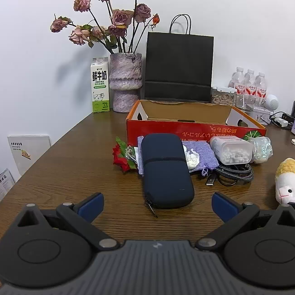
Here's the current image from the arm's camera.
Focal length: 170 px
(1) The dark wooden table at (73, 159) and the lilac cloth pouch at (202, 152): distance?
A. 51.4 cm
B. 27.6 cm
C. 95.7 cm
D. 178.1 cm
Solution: B
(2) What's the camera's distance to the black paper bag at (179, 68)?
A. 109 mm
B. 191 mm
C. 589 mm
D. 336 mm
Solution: C
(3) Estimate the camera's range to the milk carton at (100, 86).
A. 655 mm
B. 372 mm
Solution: A
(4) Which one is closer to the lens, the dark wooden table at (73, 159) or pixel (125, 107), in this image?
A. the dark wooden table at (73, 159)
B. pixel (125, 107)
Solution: A
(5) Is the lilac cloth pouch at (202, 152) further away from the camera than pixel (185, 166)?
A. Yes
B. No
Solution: A
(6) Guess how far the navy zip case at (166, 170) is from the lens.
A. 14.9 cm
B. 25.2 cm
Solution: B
